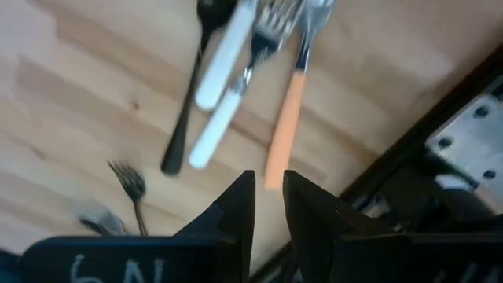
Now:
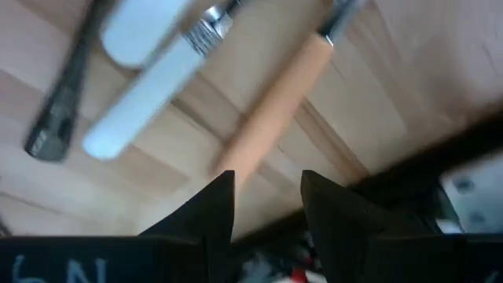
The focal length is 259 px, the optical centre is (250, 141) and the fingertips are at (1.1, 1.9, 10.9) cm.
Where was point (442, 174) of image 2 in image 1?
[427, 139]
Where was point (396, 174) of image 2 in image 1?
[398, 149]
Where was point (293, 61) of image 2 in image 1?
[288, 87]
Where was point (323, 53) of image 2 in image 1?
[300, 79]
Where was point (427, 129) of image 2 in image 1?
[405, 110]
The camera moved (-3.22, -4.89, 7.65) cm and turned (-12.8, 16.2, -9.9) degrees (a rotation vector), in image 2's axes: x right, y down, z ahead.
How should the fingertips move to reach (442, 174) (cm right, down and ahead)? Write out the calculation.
Same point in image 1: (427, 139)
Lens distortion: small
Without the rotation = (427, 139) rotated by (12.8, -16.2, 9.9) degrees = (339, 106)
Shift in x = 339 - 442 = -103 px
Pixels from centre = 339 - 250 = 89 px
Depth = (focal length * move right - pixels from centre * move ahead) / shift = (259 * (-3.22) - 89 * 7.65) / (-103) = (-833.98 - 680.85) / (-103) = -1514.83 / (-103) = 14.7 cm
Right of the camera ~ 11.0 cm
Down from the camera ~ 2.0 cm
From the fingertips = (right, down, depth) - fingertips = (11.0, 2.0, 14.7) - (1.1, 1.9, 10.9) = (9.9, 0.1, 3.8) cm
Would the fingertips close on that exact spot? no
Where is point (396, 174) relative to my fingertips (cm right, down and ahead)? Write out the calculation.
Same point in image 1: (398, 149)
Lens distortion: small
Without the rotation = (398, 149) rotated by (12.8, -16.2, 9.9) degrees = (315, 110)
Shift in x = 315 - 396 = -81 px
Pixels from centre = 315 - 250 = 65 px
Depth = (focal length * move right - pixels from centre * move ahead) / shift = (259 * (-3.22) - 65 * 7.65) / (-81) = (-833.98 - 497.25) / (-81) = -1331.23 / (-81) = 16.4 cm
Right of the camera = (x - centre x) * depth / focal length = (396 - 250) * 16.4 / 259 = 9.2 cm
Down from the camera = (y - centre y) * depth / focal length = (174 - 141) * 16.4 / 259 = 2.1 cm
From the fingertips = (right, down, depth) - fingertips = (9.2, 2.1, 16.4) - (1.1, 1.9, 10.9) = (8.1, 0.2, 5.5) cm
Would the fingertips close on that exact spot? no
